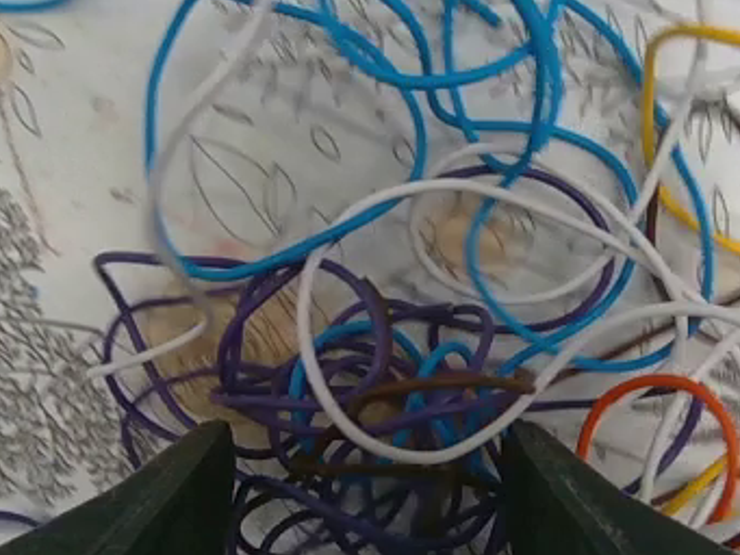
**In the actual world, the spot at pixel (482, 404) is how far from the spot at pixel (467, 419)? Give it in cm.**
About 0.5 centimeters apart.

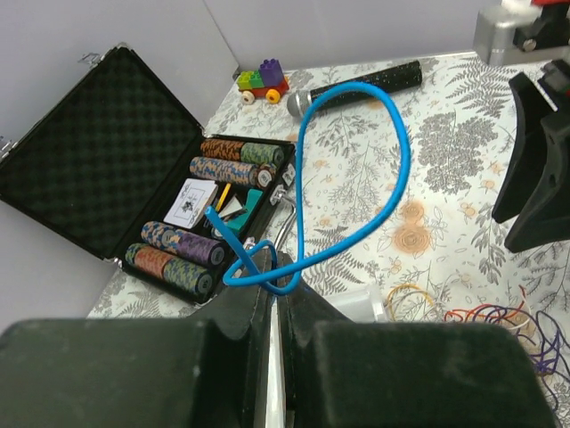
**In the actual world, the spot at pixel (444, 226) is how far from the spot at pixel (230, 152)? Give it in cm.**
About 36.0 centimeters apart.

